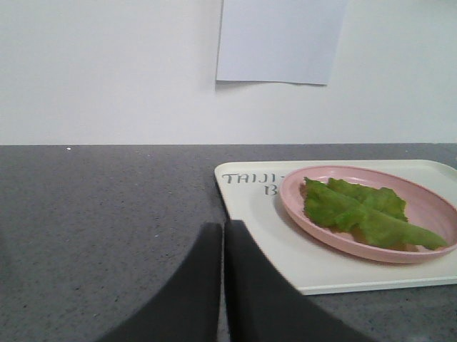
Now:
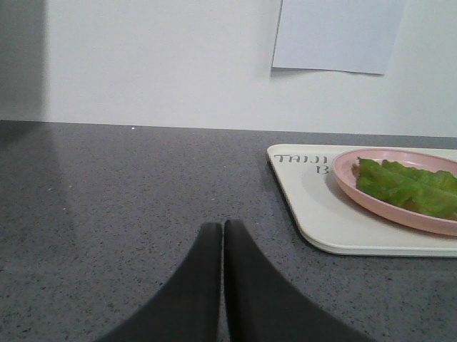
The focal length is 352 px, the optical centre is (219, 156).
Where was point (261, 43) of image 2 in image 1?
[205, 55]
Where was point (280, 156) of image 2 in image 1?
[229, 176]
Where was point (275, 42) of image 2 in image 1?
[220, 54]
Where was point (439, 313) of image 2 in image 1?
out of view
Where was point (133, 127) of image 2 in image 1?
[68, 148]
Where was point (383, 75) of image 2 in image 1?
[326, 85]
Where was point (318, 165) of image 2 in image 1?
[266, 185]
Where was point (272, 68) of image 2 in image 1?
[216, 81]
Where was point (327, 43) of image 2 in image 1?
[272, 55]
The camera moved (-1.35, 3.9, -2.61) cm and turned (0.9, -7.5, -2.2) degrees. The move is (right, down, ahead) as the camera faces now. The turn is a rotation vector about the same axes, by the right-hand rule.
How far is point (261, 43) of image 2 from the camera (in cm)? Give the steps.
In image 1: (205, 55)
Lens distortion: small
Without the rotation = (205, 55) rotated by (-0.9, 7.5, 2.2) degrees = (255, 61)
Disparity in y = 61 - 43 = 18 px
Pixels from centre = 61 - 156 = -95 px
Depth = (focal length * move down - pixels from centre * move ahead) / disparity = (352 * 3.9 - (-95) * (-2.61)) / 18 = (1372.8 - 247.95) / 18 = 1124.85 / 18 = 62.5 cm
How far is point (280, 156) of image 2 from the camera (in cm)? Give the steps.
In image 1: (229, 176)
Lens distortion: small
Without the rotation = (229, 176) rotated by (-0.9, 7.5, 2.2) degrees = (275, 183)
Disparity in y = 183 - 156 = 27 px
Pixels from centre = 183 - 156 = 27 px
Depth = (focal length * move down - pixels from centre * move ahead) / disparity = (352 * 3.9 - 27 * (-2.61)) / 27 = (1372.8 - (-70.47)) / 27 = 1443.27 / 27 = 53.5 cm
